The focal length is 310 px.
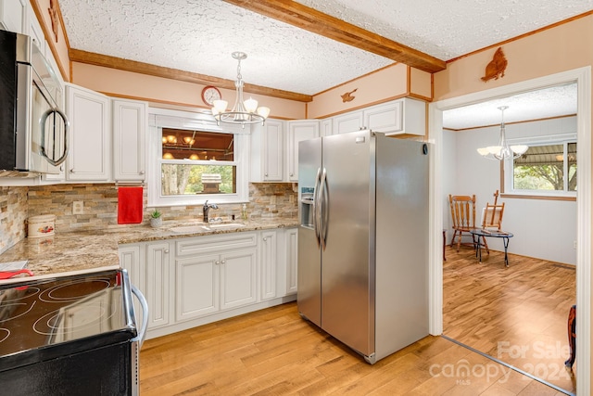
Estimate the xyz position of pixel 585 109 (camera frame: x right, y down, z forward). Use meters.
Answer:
(1.75, -0.53, 1.91)

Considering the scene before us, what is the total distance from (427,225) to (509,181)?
3.95 m

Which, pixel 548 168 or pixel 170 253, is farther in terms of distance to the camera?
pixel 548 168

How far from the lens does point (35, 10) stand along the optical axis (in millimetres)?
1417

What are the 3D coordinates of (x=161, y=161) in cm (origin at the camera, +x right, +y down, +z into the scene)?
(-139, -37, 324)

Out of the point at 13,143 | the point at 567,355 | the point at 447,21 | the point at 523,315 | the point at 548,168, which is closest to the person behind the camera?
the point at 13,143

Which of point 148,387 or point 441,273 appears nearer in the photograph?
point 148,387

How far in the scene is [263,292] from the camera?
3.21 metres

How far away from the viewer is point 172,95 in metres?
3.03

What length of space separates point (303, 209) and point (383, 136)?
41.8 inches

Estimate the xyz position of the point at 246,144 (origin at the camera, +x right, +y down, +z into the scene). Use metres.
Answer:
(-0.59, -0.63, 3.70)

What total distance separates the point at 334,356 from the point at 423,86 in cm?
235

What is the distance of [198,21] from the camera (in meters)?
2.06

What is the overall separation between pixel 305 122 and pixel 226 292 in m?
2.06

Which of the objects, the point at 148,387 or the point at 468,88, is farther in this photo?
the point at 468,88

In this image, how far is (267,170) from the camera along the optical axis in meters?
3.56

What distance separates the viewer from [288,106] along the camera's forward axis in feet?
12.4

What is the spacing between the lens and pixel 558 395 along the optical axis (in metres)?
1.98

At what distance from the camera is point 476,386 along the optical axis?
208 cm

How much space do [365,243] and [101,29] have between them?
7.81 feet

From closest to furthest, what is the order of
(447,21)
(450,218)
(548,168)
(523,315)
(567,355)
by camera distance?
(447,21) → (567,355) → (523,315) → (548,168) → (450,218)

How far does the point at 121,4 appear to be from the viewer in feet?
6.16

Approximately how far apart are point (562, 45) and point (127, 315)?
2.82 m
